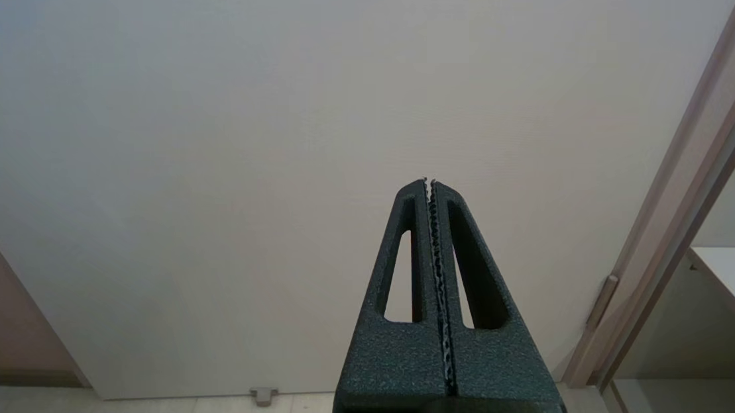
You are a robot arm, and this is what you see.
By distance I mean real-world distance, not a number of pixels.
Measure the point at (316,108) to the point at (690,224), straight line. 0.536 m
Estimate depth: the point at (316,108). 0.509 m
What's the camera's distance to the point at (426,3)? 0.435 m
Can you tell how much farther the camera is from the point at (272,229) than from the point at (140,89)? 0.118 m
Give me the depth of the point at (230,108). 0.511 m
